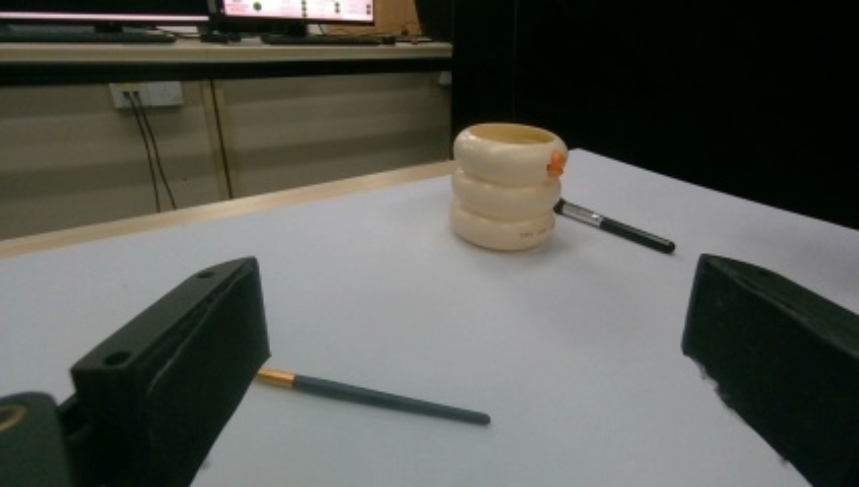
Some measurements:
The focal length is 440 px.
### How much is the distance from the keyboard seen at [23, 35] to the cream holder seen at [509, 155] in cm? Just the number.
154.9

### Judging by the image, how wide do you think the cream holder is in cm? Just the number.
9.5

